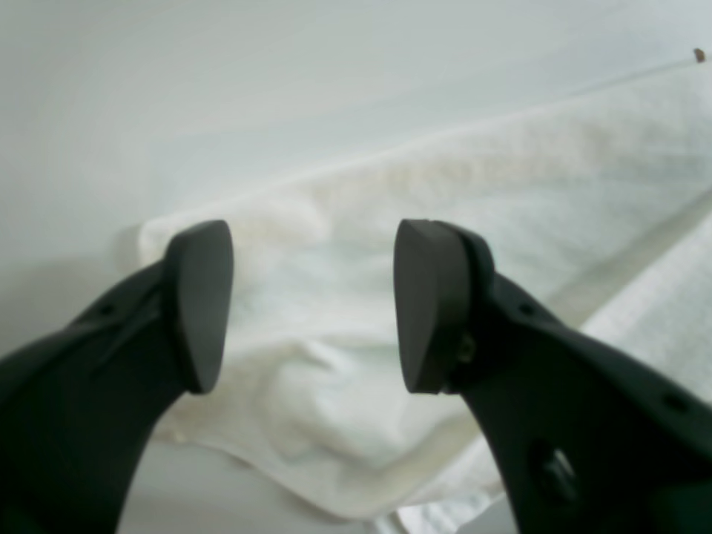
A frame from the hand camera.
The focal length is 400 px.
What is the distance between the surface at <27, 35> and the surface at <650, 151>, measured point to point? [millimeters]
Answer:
roughly 304 millimeters
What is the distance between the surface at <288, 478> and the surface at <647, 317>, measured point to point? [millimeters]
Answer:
roughly 179 millimeters
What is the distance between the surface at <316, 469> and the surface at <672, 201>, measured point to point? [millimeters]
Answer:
roughly 194 millimeters
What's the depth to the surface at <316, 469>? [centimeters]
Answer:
Approximately 20.0 centimeters.
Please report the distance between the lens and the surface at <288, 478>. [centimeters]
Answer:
It's about 20.5 centimeters away.
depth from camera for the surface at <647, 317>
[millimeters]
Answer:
That's 172 millimeters.
